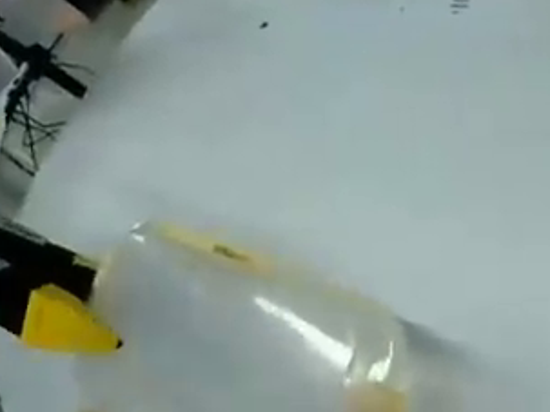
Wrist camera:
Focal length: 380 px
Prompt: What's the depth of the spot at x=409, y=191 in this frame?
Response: 21.0 cm

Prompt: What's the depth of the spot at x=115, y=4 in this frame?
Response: 499.6 cm

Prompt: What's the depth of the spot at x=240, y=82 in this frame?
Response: 36.4 cm

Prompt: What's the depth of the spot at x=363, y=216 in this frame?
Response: 21.8 cm

